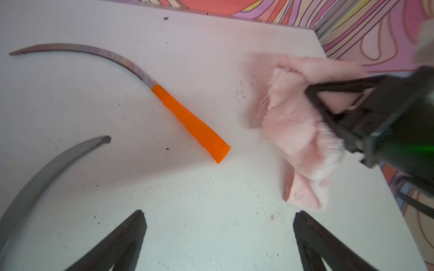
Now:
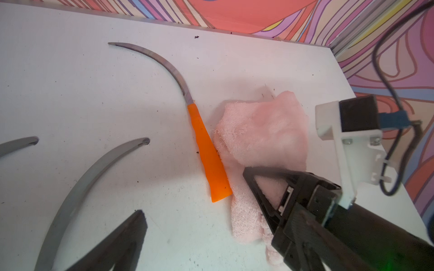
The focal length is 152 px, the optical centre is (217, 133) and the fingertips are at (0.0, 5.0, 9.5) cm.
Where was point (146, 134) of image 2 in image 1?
[106, 131]
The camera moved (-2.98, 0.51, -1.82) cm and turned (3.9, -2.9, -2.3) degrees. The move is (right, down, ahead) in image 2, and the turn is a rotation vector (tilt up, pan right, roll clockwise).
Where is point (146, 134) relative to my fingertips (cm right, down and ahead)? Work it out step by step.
In image 1: (106, 131)
Lens distortion: small
Corrected for the turn = (106, 131) rotated by (-3.9, 2.9, 2.3) degrees = (117, 137)
Parallax in x = 117 − 146 = -29 px
Pixels from centre = 117 − 217 = -100 px
Depth = (focal length × move right − pixels from centre × move ahead) / parallax = (152 × (-2.98) − (-100) × (-1.82)) / (-29) = (-452.96 − 182) / (-29) = -634.96 / (-29) = 21.9 cm
Right of the camera = (x − centre x) × depth / focal length = (146 − 217) × 21.9 / 152 = -10.2 cm
Down from the camera = (y − centre y) × depth / focal length = (134 − 133) × 21.9 / 152 = 0.1 cm
From the fingertips = (right, down, depth) − fingertips = (-10.2, 0.1, 21.9) − (0.0, 5.0, 9.5) = (-10.2, -4.9, 12.4) cm
Would the fingertips close on that exact spot? no
